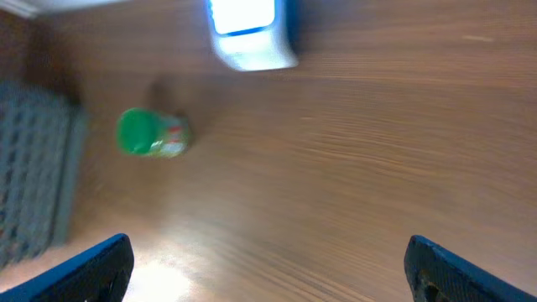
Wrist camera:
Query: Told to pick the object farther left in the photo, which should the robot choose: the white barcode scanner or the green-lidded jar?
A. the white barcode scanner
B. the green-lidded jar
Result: B. the green-lidded jar
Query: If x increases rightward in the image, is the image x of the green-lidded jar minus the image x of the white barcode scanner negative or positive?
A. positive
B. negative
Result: B. negative
